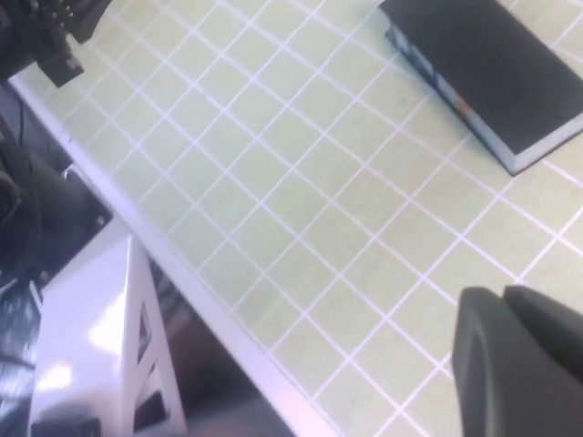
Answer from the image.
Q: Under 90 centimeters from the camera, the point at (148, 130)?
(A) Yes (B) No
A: A
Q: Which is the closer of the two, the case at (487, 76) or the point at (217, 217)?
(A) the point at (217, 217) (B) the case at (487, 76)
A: B
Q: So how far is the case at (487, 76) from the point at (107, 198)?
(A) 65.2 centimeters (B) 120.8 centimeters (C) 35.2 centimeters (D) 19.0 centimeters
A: C
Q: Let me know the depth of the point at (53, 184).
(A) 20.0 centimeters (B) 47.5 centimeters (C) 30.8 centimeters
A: B
